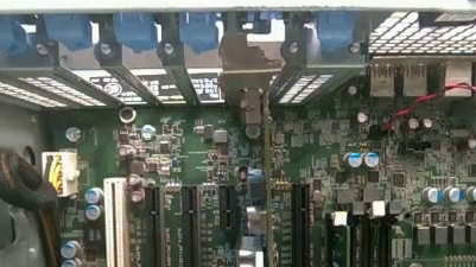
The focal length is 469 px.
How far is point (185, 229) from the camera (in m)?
0.263
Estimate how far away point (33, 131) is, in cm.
24.8
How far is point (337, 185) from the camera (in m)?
0.267
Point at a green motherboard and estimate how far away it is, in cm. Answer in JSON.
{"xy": [437, 173], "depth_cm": 26.8}
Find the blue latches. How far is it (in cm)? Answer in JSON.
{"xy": [135, 30], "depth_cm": 13.9}
